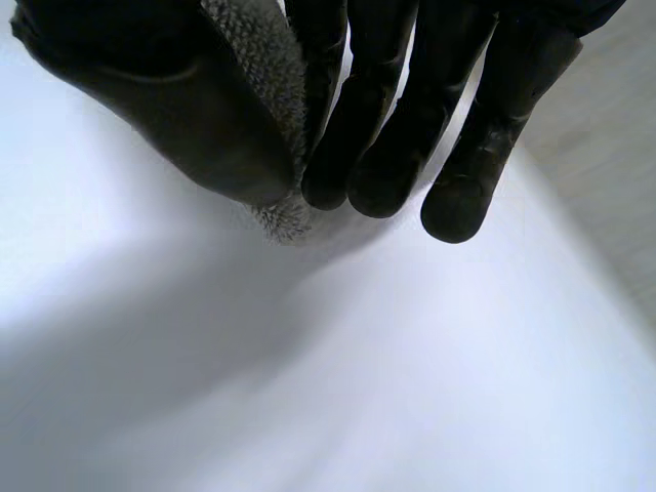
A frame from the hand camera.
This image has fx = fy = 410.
sensor-to-surface at 579,241 distance: 577 mm
distance the surface at 613,375 to the surface at 579,241: 203 mm
3D dist the surface at 328,381 to the surface at 655,276: 555 mm
viewer distance to the surface at 613,375: 447 mm
farther of the surface at 506,258 and the surface at 328,381: the surface at 506,258
estimated 3D distance, the surface at 442,285 to the surface at 575,156: 387 mm
nearer to lens (the surface at 575,156 / the surface at 442,285): the surface at 442,285
